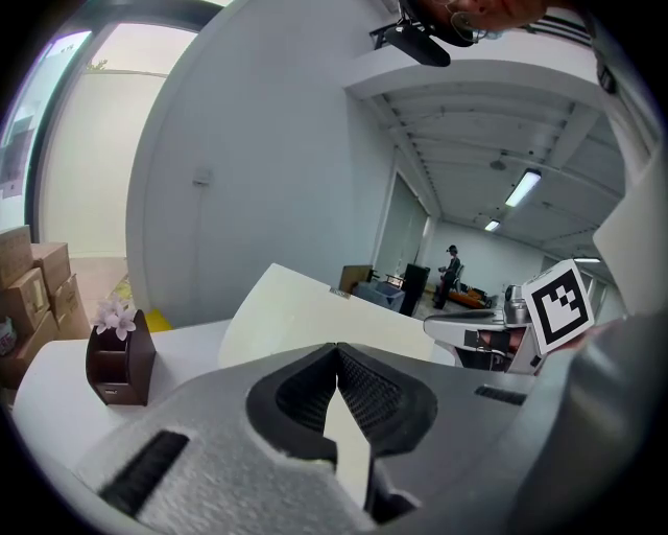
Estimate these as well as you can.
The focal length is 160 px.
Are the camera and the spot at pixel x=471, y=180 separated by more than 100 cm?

Yes

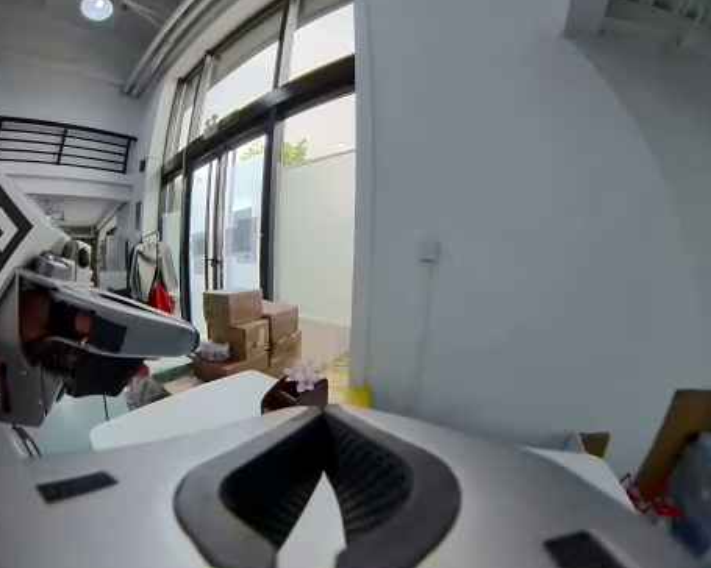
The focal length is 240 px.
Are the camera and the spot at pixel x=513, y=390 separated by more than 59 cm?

Yes

